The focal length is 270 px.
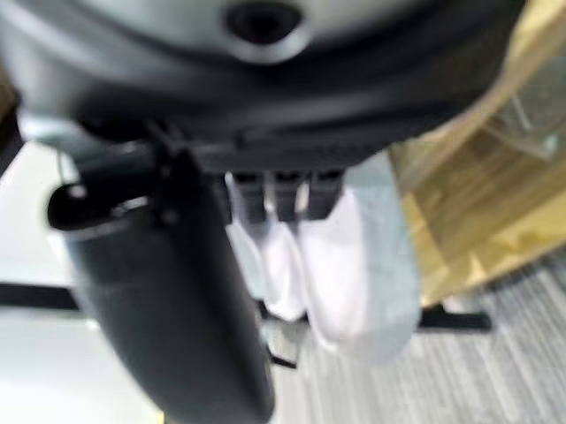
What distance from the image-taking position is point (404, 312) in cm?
15.1

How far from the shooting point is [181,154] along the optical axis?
0.062 meters

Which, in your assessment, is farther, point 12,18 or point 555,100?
point 555,100

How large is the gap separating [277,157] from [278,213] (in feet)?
0.339

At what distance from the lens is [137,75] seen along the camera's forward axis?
0.044 m

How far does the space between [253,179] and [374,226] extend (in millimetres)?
73

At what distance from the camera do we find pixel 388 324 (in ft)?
0.490

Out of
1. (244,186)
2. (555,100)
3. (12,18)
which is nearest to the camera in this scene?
(12,18)

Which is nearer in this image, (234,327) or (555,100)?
(234,327)

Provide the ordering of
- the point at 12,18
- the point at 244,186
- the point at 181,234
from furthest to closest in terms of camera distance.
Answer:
the point at 244,186 → the point at 181,234 → the point at 12,18

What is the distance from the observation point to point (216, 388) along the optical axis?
7.6 cm

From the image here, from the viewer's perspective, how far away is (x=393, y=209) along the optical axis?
15.2 cm

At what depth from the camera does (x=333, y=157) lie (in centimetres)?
7.2

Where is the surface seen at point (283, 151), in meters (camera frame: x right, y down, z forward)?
(0.000, -0.017, 0.065)

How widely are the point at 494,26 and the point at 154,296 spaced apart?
0.255ft

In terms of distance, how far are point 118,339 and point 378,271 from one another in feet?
0.414

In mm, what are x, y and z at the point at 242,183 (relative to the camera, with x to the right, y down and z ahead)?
(-19, -18, 124)

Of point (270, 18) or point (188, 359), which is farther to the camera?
point (188, 359)

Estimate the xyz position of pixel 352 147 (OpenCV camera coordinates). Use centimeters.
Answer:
(1.7, -1.8, 6.6)

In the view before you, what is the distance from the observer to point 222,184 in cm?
12.7

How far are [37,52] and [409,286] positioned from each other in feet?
0.556

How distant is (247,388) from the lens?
8.2 centimetres
